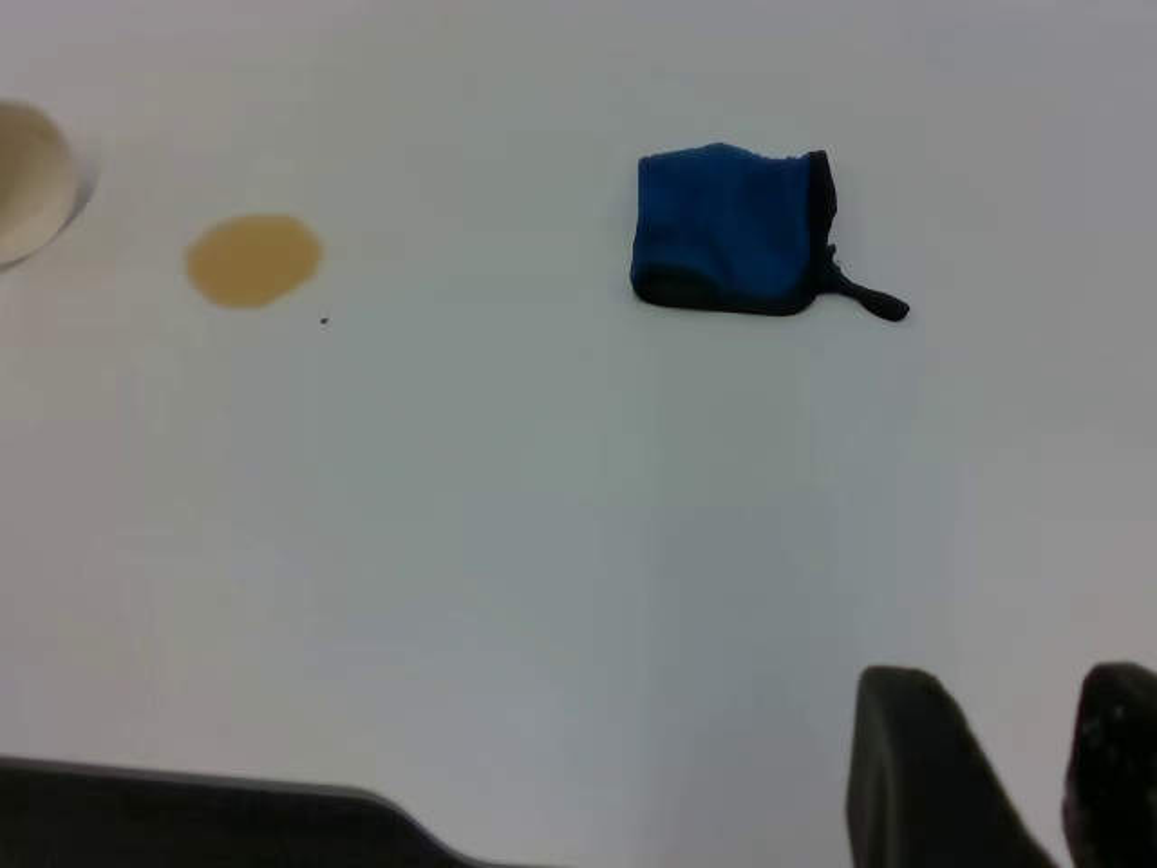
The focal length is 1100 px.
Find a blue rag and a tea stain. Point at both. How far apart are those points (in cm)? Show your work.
Blue rag: at (733, 221), depth ≈ 61.6 cm
Tea stain: at (250, 261), depth ≈ 62.0 cm
Offset across the image ≈ 27.1 cm
Depth offset = 62.0 - 61.6 = 0.4 cm
Straight-line distance = √(offset across the image² + depth offset²) = √(27.1² + 0.4²) = 27.1 cm
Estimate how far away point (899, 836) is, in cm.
8.7
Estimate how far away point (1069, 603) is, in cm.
51.3
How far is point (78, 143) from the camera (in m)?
0.67
